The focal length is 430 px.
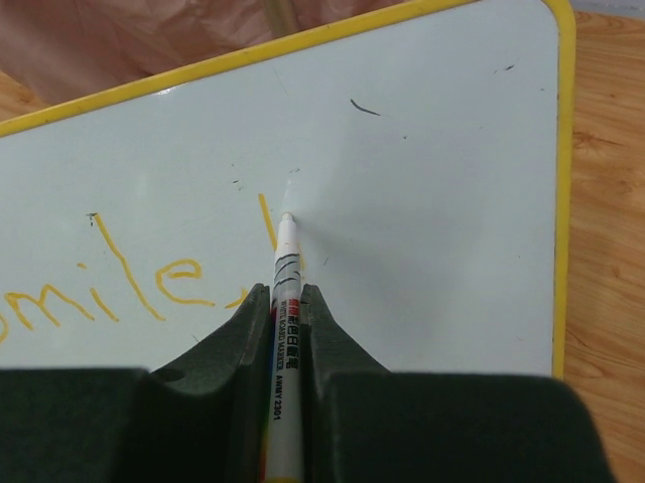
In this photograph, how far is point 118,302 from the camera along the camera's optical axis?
222 millimetres

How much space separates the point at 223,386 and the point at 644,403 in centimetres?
35.4

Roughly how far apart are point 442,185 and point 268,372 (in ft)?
0.388

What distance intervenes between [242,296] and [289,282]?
0.088m

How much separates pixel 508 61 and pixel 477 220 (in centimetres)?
6.5

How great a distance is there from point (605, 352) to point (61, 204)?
1.200ft

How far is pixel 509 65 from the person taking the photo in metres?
0.164

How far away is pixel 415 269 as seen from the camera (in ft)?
0.676

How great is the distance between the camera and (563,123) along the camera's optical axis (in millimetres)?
171

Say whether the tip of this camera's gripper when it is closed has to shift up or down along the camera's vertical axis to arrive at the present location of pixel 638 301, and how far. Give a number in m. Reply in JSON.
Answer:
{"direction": "down", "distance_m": 0.027}

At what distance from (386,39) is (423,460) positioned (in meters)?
0.160

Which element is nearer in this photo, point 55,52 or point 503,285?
point 503,285

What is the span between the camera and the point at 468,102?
0.560 ft

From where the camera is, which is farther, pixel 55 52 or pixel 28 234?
pixel 55 52

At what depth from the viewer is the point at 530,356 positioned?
0.222 meters

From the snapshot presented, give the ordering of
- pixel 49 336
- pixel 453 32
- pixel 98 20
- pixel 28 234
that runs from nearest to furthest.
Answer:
pixel 453 32
pixel 28 234
pixel 49 336
pixel 98 20

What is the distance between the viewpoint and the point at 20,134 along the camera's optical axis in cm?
17.6

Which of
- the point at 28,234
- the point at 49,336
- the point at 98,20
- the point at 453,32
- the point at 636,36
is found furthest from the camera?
the point at 636,36

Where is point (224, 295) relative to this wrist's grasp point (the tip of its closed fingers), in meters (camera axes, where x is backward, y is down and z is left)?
(-0.071, 0.009, 0.039)

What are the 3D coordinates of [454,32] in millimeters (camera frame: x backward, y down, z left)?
(-160, -77, -48)

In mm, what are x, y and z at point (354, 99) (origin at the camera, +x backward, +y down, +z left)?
(-171, -56, -12)

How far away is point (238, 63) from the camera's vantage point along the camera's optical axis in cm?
16.5

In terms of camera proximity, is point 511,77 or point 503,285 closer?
point 511,77

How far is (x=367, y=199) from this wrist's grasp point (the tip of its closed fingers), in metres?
0.064

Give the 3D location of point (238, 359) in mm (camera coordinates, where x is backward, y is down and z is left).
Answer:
(-83, 23, 16)

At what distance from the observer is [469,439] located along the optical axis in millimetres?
33

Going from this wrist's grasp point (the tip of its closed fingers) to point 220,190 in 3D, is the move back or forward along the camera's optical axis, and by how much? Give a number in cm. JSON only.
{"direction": "forward", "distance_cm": 4.2}
